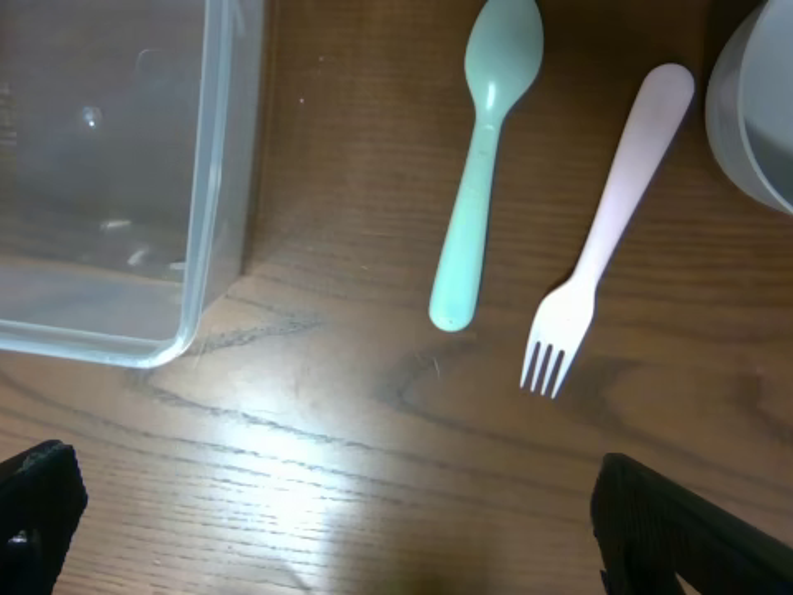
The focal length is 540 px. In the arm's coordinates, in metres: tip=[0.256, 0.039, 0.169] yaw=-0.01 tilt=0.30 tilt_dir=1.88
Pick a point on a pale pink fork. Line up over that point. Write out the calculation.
Pale pink fork: at (598, 248)
Where the gripper would land: (365, 311)
Error right in the image ≈ 0.109 m
Error up in the image ≈ 0.034 m
Image right, in the arm's axes = (cos(yaw), sin(yaw)) = (cos(-0.01), sin(-0.01)) = (1.000, -0.010)
Image up, in the arm's axes = (-sin(yaw), cos(yaw)) = (0.010, 1.000)
Move = error right × image right + error up × image up = 0.109 × (1.000, -0.010) + 0.034 × (0.010, 1.000) = (0.109, 0.033) m
New position = tip + move = (0.256, 0.039) + (0.109, 0.033) = (0.365, 0.072) m
Distance to move = √(0.109² + 0.033²) = 0.114 m
Lined up to begin with (within 0.02 m)? 0.114 ≥ 0.02, so no
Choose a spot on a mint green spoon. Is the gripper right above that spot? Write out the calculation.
Mint green spoon: at (483, 166)
Where the gripper would land: (365, 311)
Error right in the image ≈ 0.054 m
Error up in the image ≈ 0.072 m
Image right, in the arm's axes = (cos(yaw), sin(yaw)) = (cos(-0.01), sin(-0.01)) = (1.000, -0.010)
Image up, in the arm's axes = (-sin(yaw), cos(yaw)) = (0.010, 1.000)
Move = error right × image right + error up × image up = 0.054 × (1.000, -0.010) + 0.072 × (0.010, 1.000) = (0.055, 0.071) m
New position = tip + move = (0.256, 0.039) + (0.055, 0.071) = (0.311, 0.110) m
Distance to move = √(0.055² + 0.071²) = 0.090 m
Lined up (within 0.02 m)? 0.090 ≥ 0.02, so no
